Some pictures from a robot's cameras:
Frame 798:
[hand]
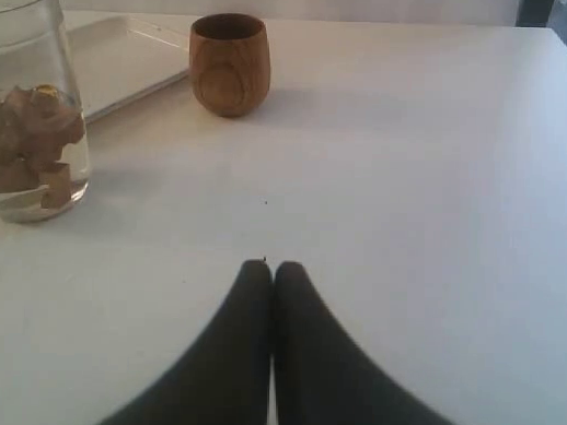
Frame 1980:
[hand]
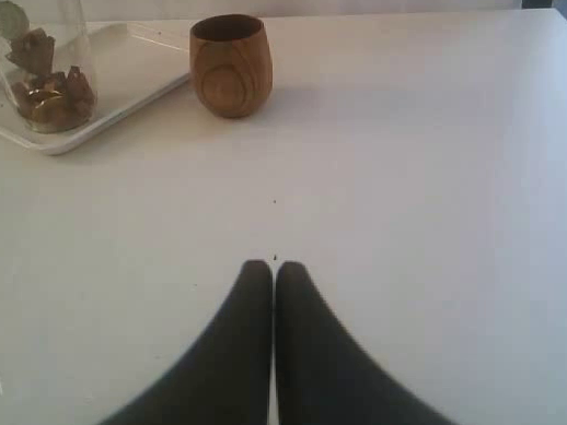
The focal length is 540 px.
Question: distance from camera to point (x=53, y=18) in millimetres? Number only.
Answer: 413

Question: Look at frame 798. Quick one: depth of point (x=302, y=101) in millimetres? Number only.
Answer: 522

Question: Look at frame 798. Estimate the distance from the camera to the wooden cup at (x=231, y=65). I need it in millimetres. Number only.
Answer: 455

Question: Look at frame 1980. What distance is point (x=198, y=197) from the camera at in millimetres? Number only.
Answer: 390

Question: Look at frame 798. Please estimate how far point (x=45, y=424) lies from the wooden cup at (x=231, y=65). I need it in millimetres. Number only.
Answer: 305

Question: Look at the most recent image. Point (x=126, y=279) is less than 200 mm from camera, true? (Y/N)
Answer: N

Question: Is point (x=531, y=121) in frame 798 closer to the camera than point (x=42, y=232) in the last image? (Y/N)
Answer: N

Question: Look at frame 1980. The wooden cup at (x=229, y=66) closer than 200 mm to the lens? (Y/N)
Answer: N

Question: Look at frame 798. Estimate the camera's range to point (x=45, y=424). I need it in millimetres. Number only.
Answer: 266

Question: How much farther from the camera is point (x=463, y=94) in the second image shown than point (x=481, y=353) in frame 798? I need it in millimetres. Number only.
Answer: 192

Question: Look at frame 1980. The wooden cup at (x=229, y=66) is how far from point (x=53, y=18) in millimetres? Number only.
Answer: 143

